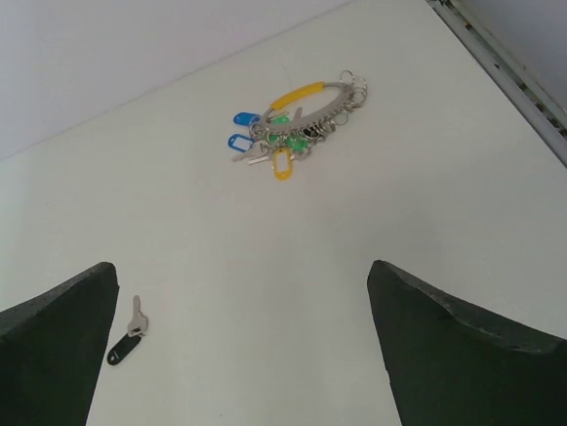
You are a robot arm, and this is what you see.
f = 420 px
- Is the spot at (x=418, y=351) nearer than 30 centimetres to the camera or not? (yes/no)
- yes
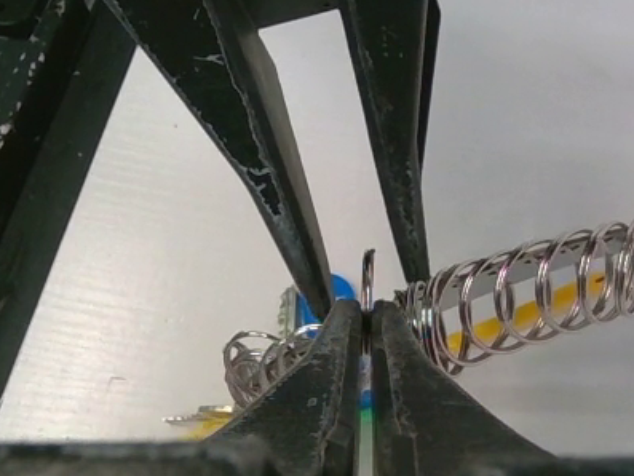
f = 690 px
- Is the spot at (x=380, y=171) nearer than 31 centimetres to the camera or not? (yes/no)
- yes
